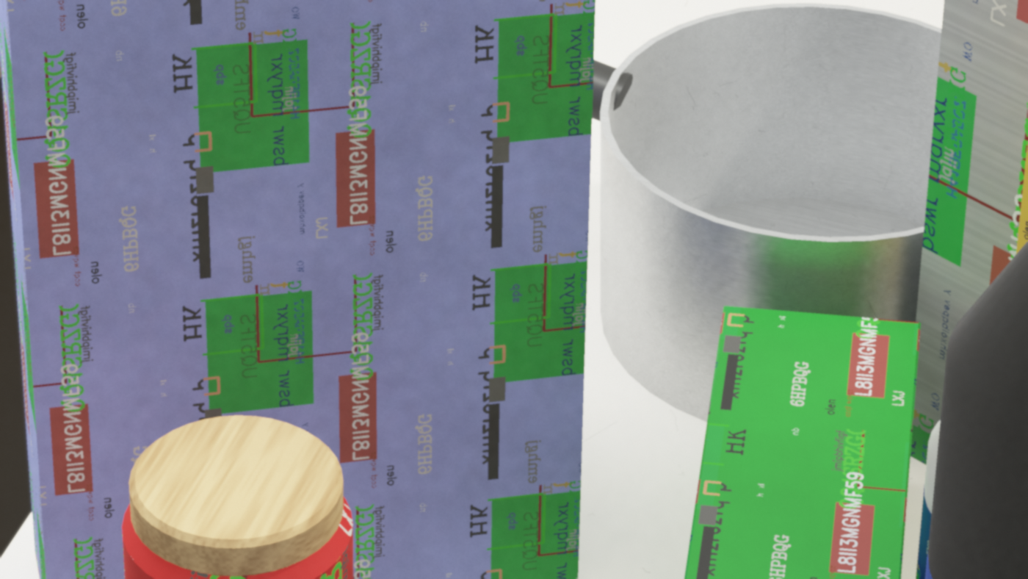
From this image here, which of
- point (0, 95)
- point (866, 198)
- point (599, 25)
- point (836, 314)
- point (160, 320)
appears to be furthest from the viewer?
point (0, 95)

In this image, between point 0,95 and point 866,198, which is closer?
point 866,198

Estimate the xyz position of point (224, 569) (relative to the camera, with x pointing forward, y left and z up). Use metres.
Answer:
(1.277, 0.091, -0.088)

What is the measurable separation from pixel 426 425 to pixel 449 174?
10.5 cm

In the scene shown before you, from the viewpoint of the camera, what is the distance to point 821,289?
1.512 meters

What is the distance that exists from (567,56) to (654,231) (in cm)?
19.2

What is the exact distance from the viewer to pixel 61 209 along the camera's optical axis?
1.347 meters

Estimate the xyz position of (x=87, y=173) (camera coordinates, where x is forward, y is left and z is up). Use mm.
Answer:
(1341, 141, 38)

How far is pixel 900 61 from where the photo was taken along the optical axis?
1.638m

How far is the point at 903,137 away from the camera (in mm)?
1656

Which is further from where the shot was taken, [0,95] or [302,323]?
[0,95]

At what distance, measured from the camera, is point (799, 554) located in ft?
4.528

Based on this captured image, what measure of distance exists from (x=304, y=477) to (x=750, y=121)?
1.372 ft

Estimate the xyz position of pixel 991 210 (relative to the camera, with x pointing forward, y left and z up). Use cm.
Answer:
(146.0, -17.2, 2.8)

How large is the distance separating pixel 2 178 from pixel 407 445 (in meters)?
2.001

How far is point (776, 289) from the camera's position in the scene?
1515 mm

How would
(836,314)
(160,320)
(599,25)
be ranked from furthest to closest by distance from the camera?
(599,25)
(836,314)
(160,320)

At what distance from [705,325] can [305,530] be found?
0.985ft

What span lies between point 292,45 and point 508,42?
73 mm

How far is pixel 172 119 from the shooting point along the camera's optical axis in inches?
52.59

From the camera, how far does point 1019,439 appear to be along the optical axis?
117.7 centimetres

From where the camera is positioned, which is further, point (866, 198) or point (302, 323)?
point (866, 198)

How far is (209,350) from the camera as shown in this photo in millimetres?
1393
